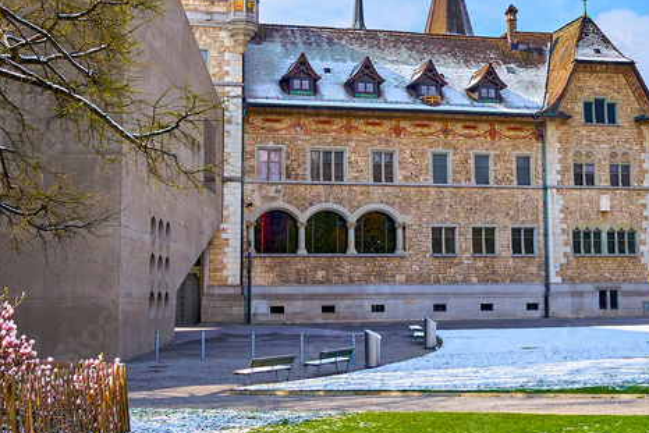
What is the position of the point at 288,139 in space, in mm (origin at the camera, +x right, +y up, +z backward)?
(-1443, 3197, -39920)

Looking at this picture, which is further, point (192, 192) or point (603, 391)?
point (192, 192)

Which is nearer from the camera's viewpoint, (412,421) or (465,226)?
(412,421)

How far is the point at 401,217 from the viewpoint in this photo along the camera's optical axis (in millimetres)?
40630

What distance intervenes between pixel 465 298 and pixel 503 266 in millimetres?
2226

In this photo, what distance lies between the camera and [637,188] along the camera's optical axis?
4260 centimetres

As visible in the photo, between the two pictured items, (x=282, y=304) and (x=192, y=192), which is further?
(x=282, y=304)

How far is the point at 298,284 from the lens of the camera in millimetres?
39333

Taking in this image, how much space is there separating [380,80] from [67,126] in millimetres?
24545

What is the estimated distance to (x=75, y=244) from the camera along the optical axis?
19.0 metres

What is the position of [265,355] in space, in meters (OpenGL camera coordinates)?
(-1.42, -3.40, -24.09)

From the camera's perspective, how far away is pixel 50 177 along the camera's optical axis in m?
19.1

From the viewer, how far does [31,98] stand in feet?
63.0

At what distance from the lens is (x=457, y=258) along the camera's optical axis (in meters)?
41.0

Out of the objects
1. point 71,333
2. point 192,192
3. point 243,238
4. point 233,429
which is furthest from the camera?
point 243,238

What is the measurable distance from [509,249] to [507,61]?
965cm

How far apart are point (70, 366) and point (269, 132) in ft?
94.5

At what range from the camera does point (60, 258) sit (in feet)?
62.2

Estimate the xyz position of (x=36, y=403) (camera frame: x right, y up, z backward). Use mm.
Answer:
(-3168, -2052, -11139)

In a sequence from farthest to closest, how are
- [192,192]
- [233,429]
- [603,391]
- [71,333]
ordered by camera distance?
[192,192] → [71,333] → [603,391] → [233,429]

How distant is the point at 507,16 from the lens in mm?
46770

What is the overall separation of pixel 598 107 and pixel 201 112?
32276 mm

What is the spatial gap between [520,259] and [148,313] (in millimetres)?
22381
